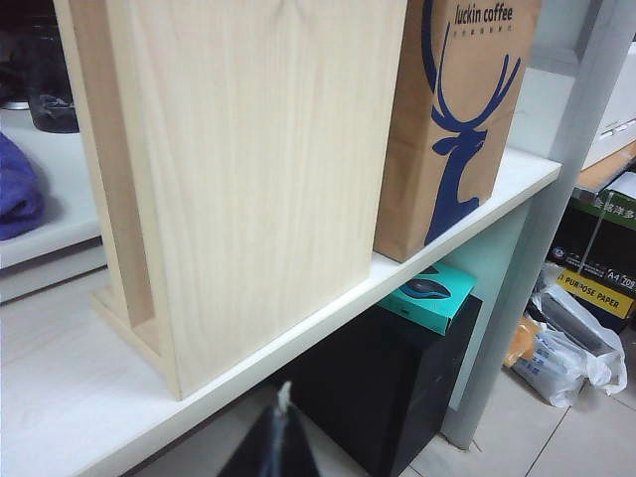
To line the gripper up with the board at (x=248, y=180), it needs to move 3.6 cm to the left.
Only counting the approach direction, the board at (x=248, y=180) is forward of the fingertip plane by 17.3 cm.
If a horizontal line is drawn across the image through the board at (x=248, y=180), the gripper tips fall below it.
